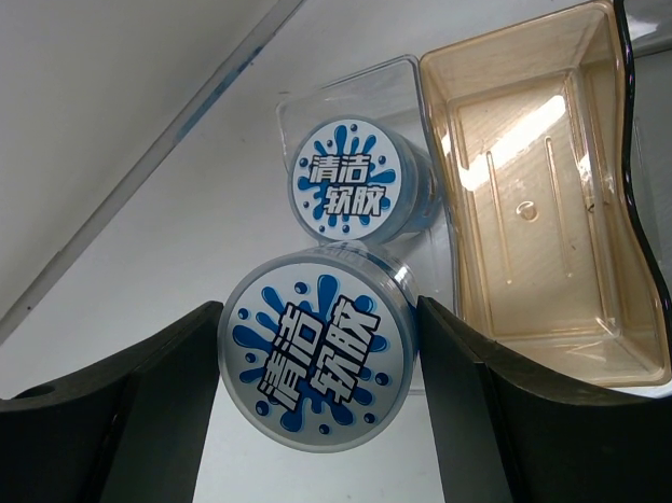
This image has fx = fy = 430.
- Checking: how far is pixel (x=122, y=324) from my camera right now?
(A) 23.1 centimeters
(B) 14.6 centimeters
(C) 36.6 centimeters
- C
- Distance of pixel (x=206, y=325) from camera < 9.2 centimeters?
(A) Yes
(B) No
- B
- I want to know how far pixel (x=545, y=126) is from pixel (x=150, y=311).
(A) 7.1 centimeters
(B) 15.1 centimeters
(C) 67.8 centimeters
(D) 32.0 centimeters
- D
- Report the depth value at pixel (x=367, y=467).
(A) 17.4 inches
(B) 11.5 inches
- B
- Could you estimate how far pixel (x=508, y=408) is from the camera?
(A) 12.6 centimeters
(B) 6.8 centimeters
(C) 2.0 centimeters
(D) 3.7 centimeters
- B
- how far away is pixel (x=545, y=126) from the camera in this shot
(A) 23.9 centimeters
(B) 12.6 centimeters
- A
